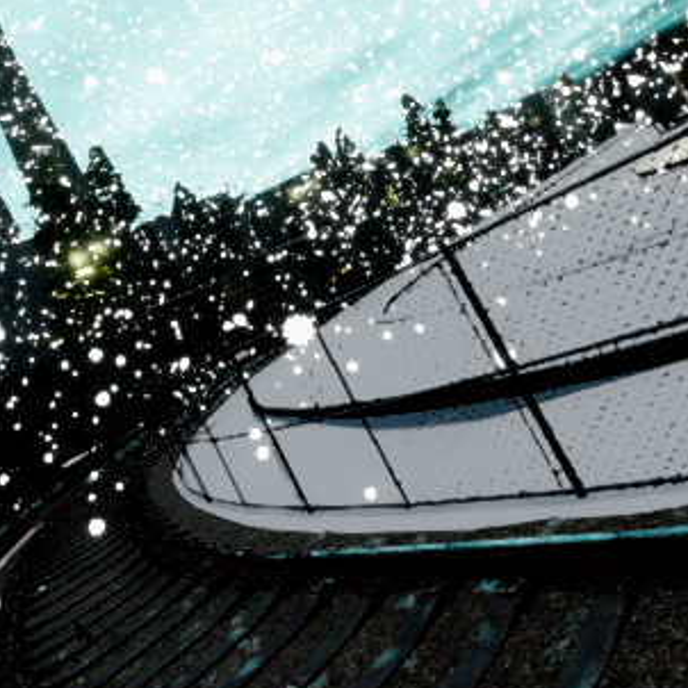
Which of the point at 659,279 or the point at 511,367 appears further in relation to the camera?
the point at 659,279

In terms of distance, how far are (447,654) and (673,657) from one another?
1337 millimetres

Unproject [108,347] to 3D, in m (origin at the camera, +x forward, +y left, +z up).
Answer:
(32.08, 10.54, 0.03)

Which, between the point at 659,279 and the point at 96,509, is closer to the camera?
the point at 659,279

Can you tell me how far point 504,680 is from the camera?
4162mm

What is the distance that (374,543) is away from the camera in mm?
7012

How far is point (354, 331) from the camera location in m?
26.6

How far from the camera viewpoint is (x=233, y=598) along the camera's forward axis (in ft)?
23.1

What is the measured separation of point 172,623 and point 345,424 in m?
7.10

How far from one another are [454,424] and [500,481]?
147 inches

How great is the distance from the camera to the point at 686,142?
30835 millimetres

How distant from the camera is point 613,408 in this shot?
7230 millimetres

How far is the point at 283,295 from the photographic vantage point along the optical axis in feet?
128

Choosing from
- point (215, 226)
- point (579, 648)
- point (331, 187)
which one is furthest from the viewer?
point (331, 187)

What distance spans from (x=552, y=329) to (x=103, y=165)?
41.2 m

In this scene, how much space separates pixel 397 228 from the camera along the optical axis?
53942mm

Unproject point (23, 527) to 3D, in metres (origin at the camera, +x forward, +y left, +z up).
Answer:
(21.71, 9.34, -5.11)

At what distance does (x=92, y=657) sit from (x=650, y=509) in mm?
5484

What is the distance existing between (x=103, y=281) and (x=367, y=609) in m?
39.4

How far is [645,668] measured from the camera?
3.72m

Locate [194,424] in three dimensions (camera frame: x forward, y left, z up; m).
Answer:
(24.92, 5.09, -2.50)

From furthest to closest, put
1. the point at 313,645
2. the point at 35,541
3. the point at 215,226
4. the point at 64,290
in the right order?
1. the point at 215,226
2. the point at 64,290
3. the point at 35,541
4. the point at 313,645

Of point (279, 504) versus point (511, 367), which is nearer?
point (511, 367)
